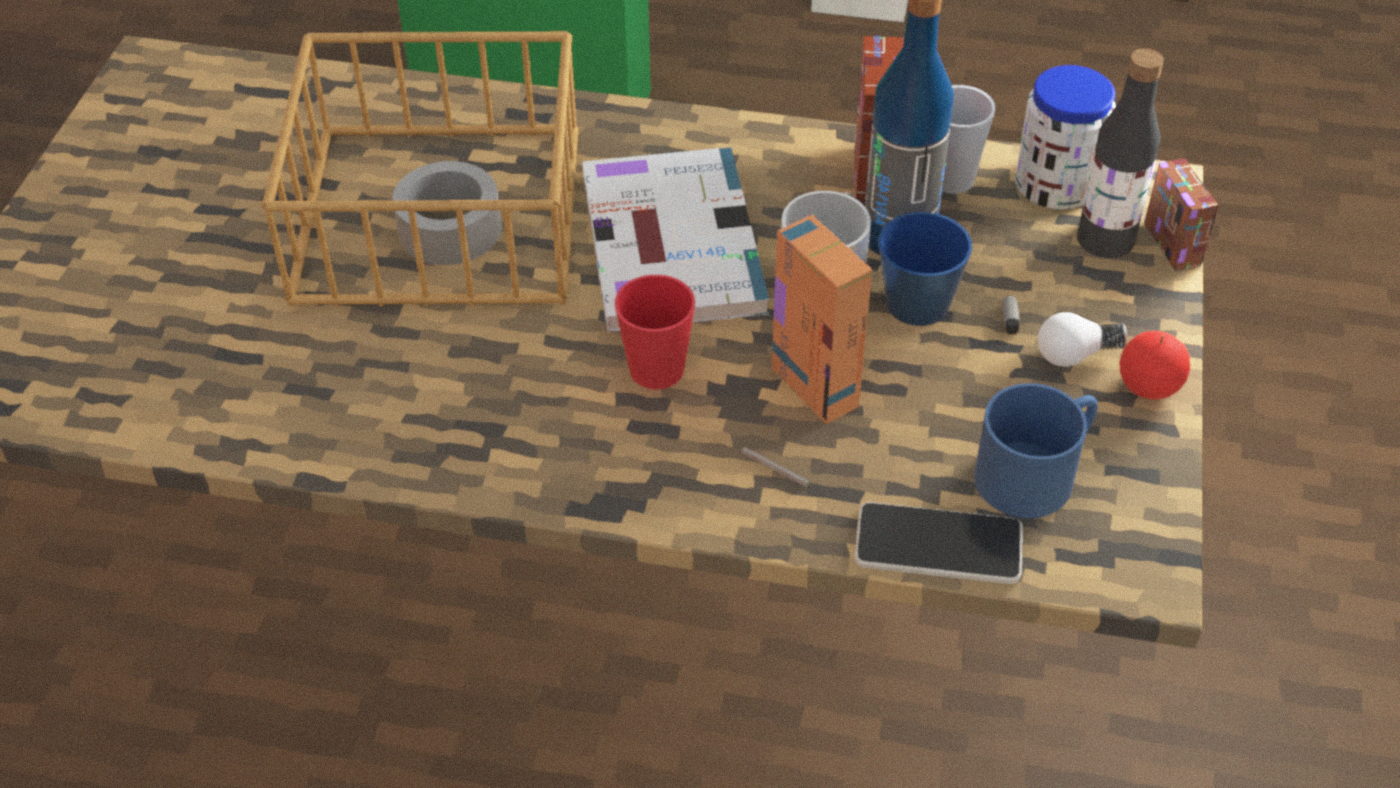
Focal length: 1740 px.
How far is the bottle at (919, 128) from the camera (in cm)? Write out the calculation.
Physical size ~ 7.4 cm
Edge pixels: (872, 124), (949, 131)
Size in the image = sqrt((949 - 872)**2 + (131 - 124)**2) = 77 px
Depth = focal length * physical size / size in the image = 1740 * 7.4 / 77 = 167.2 cm
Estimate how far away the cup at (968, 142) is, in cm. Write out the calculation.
Physical size ~ 10.9 cm
Edge pixels: (964, 191), (974, 88)
Size in the image = sqrt((974 - 964)**2 + (191 - 88)**2) = 103 px
Depth = focal length * physical size / size in the image = 1740 * 10.9 / 103 = 184.1 cm
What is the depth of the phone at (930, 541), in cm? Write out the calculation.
Physical size ~ 14.5 cm
Edge pixels: (857, 533), (1021, 551)
Size in the image = sqrt((1021 - 857)**2 + (551 - 533)**2) = 165 px
Depth = focal length * physical size / size in the image = 1740 * 14.5 / 165 = 152.9 cm
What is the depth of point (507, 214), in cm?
165.8
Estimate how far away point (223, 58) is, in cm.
202.5
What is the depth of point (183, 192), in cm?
186.6
